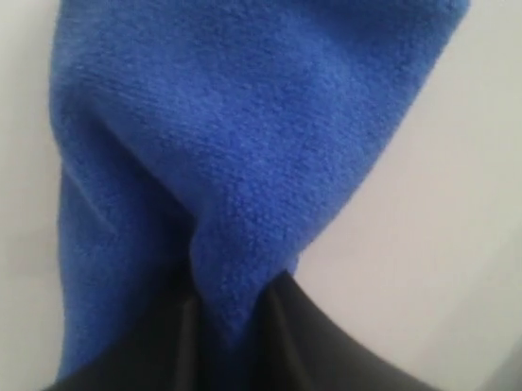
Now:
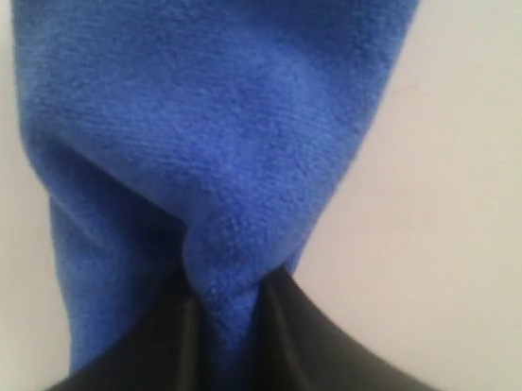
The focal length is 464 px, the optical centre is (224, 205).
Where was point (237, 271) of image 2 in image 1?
moved
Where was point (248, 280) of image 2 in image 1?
moved
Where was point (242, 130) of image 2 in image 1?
moved
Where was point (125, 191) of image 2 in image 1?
moved
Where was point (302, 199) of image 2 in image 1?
moved
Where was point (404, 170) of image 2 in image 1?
out of view
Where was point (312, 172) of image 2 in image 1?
moved
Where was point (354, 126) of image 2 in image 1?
moved
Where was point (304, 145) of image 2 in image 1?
moved
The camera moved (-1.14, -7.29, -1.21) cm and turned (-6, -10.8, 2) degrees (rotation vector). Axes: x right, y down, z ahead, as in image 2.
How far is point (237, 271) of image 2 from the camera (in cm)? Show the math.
In image 1: it moved, so can't triangulate
Depth ≈ 9.9 cm
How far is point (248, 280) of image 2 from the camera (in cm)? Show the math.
In image 1: it moved, so can't triangulate
Depth ≈ 10.0 cm
